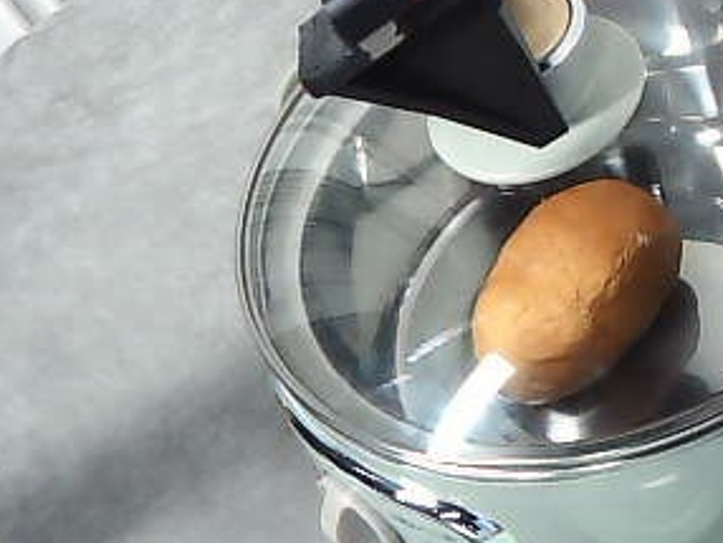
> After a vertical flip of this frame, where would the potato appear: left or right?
right
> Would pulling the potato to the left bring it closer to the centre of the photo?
yes
